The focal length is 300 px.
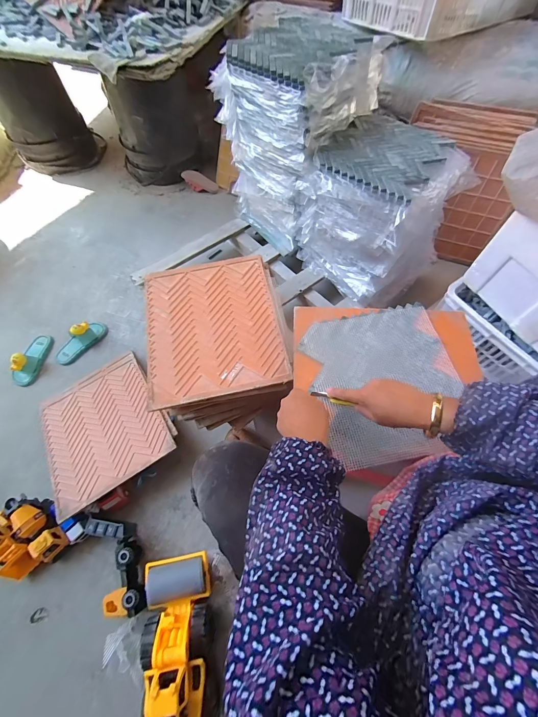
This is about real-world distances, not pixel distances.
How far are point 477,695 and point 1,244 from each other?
144.7cm

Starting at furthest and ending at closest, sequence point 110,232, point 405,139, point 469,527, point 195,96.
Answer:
point 195,96, point 110,232, point 405,139, point 469,527

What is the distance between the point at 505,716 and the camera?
12.8 cm

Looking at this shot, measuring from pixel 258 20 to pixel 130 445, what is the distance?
1.38m

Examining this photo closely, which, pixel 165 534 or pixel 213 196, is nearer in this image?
pixel 165 534

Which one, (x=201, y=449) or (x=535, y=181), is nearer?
(x=535, y=181)

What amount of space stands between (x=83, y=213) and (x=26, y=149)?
0.32 m

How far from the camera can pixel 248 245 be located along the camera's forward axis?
1.00 metres

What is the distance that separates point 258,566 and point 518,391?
0.33m

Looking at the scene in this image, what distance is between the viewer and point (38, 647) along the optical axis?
0.55 meters

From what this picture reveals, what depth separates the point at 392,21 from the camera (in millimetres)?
891

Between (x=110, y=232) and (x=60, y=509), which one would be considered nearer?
(x=60, y=509)

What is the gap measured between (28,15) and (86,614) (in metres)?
1.51

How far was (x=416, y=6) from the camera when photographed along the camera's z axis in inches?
33.12

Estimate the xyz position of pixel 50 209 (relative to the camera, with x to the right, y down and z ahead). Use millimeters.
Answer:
(-833, -568, 1130)

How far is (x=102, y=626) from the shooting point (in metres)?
0.57

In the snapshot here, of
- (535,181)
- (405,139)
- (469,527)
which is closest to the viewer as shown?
(469,527)

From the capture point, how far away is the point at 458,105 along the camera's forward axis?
0.89 m

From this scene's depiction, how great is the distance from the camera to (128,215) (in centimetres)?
112.4

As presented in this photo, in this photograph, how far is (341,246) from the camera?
2.552 feet

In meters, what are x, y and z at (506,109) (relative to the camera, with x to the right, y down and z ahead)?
(0.697, -0.732, 0.871)

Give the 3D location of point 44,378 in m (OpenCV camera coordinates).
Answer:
(-0.640, 0.056, 0.843)

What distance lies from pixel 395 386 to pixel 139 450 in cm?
58.6
